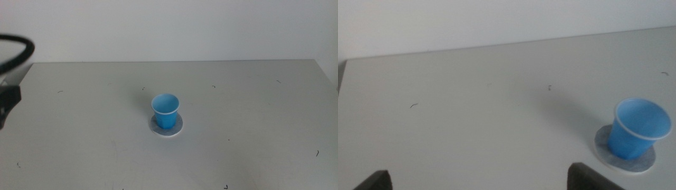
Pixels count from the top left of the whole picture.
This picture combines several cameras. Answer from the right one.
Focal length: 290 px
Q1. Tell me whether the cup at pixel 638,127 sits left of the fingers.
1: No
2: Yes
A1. 1

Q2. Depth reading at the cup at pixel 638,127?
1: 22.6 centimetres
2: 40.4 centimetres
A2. 2

